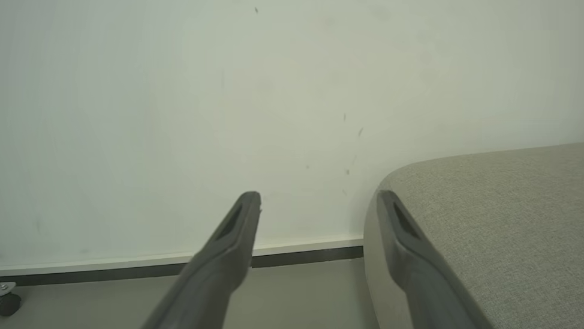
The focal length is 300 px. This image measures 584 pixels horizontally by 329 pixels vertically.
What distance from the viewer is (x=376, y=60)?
54.5 centimetres

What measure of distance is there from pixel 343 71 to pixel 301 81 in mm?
82

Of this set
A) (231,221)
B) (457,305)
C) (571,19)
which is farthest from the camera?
(571,19)

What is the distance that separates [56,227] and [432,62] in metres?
0.914

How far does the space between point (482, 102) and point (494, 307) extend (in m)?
0.473

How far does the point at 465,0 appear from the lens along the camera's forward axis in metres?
0.494

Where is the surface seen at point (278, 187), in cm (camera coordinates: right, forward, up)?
(-2.9, 65.7, -4.7)

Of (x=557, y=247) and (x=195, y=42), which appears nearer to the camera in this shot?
(x=557, y=247)

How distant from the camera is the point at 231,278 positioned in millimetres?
86

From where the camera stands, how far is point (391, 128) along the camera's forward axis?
0.591 metres

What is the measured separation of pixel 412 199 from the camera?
38.9cm

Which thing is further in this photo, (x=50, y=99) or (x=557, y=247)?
(x=50, y=99)

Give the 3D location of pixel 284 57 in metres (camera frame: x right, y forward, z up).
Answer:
(-0.012, 0.556, 0.197)

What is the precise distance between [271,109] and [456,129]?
38.8 centimetres

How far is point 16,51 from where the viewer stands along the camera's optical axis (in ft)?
1.906

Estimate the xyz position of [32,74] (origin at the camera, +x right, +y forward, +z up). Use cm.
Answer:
(-48.6, 59.6, 16.8)

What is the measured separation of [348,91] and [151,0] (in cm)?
37.3

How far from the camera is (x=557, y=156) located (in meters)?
0.390

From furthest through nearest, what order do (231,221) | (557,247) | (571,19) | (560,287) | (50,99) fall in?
(50,99) → (571,19) → (557,247) → (560,287) → (231,221)

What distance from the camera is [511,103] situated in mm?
554

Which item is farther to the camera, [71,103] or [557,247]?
[71,103]

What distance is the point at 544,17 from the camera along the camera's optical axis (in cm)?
48.9

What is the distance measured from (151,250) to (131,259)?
63 millimetres
